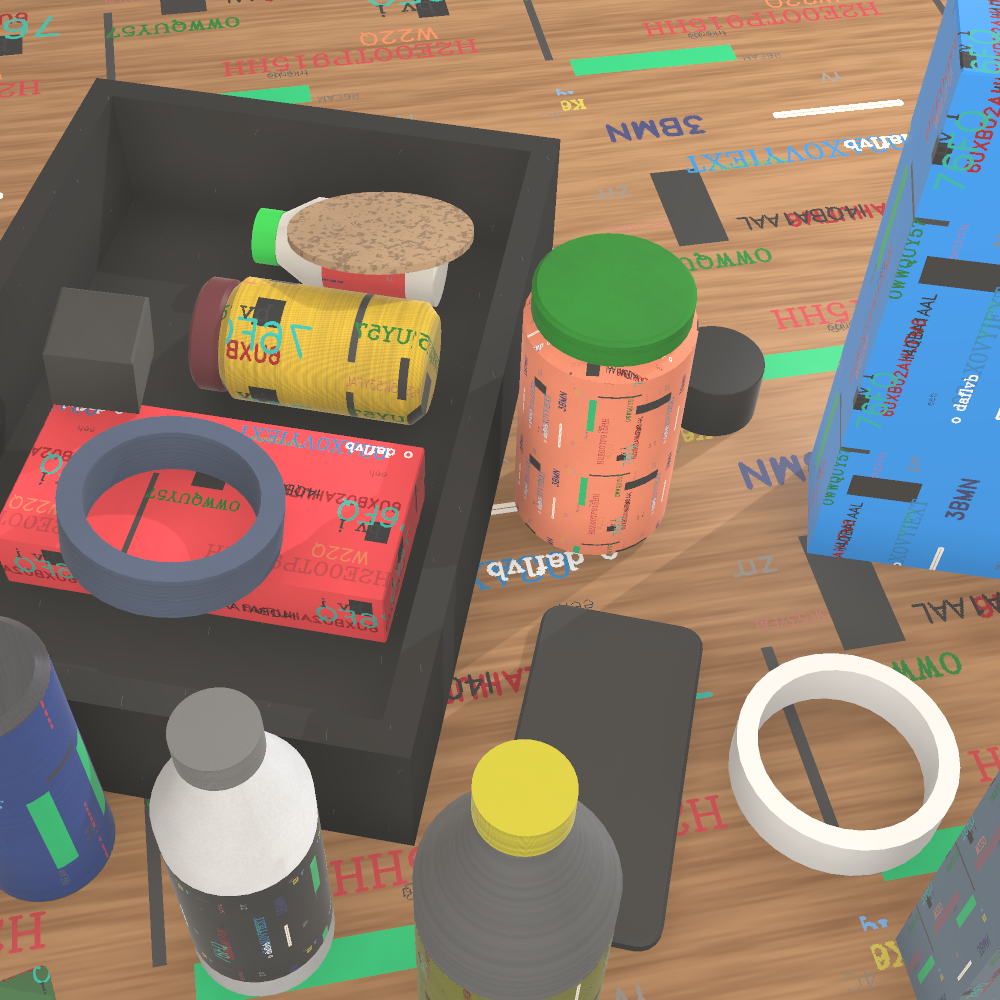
Please tell me the depth of the bottle at <243, 845> as seen from the camera. [cm] Answer in a sentence.
The depth is 47.2cm.
What's the range from the camera to pixel <587, 425>? [cm] Tell me briefly.
62.1cm, roughly.
If I'm looking through this camera, how far away is the cylinder at <722, 382>? [cm] Answer in a sentence.
It's 72.9cm away.
Which one is deeper in the image, pixel <274, 234> or the jar at <602, 391>? Answer in a sentence.
The farther one is pixel <274, 234>.
Give the depth of pixel <52, 672> relative to the camera. [cm] Answer in a sentence.
I'd estimate 50.5cm.
Nearer to camera: pixel <478, 120>, or pixel <312, 762>? Tell me briefly.
Closer: pixel <312, 762>
